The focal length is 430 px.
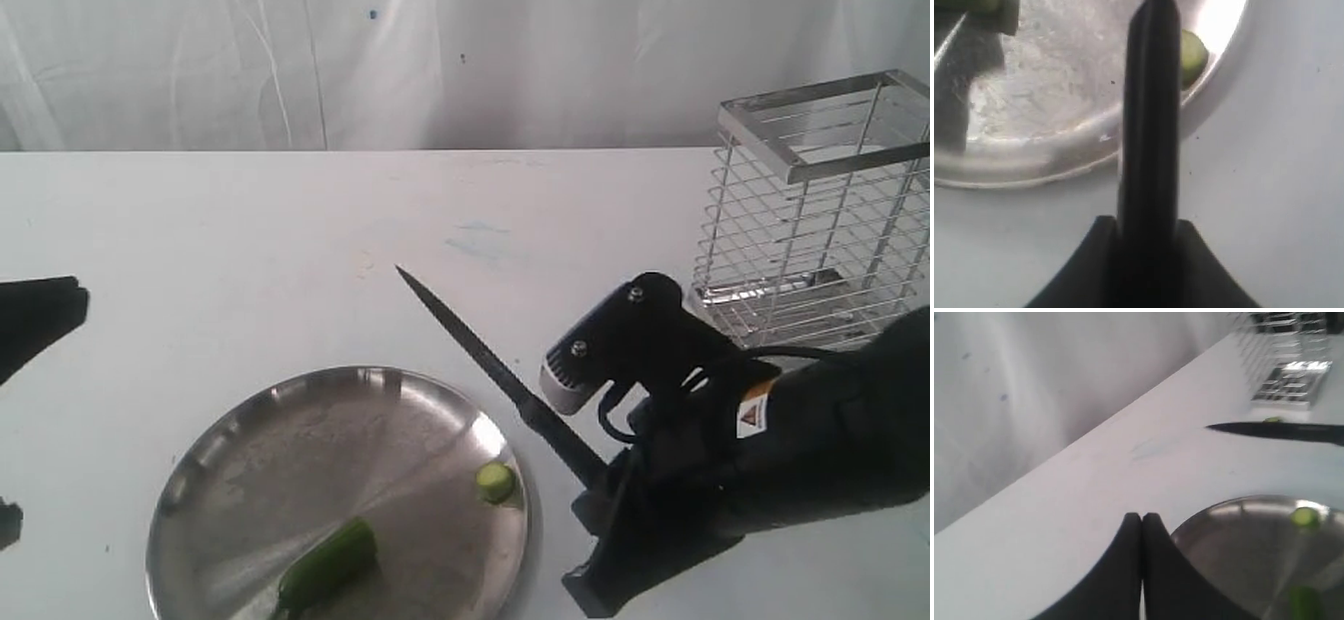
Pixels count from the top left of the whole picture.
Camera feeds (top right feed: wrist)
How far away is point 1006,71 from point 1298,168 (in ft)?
0.548

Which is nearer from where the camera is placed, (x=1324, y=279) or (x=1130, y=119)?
(x=1130, y=119)

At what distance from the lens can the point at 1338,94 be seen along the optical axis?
0.790 ft

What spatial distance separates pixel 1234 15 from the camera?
0.241 meters

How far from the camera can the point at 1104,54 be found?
24.1cm

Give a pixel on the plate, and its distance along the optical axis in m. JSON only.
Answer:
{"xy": [1042, 131], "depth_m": 0.232}

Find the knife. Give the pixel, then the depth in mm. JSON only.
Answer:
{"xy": [1150, 97], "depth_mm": 101}

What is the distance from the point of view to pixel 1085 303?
0.278ft

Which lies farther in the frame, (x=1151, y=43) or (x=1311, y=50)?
(x=1311, y=50)

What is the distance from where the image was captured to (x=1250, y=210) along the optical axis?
0.227 metres

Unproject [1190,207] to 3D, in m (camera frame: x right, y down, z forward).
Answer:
(0.027, 0.028, 0.229)

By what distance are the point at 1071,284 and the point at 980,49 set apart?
7.41 inches

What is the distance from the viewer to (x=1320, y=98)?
240mm

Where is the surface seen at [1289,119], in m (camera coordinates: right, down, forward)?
(0.083, -0.019, 0.238)

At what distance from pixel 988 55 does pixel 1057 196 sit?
0.087 metres

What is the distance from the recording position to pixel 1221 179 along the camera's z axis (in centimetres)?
23.2

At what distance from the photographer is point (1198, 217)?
228 mm
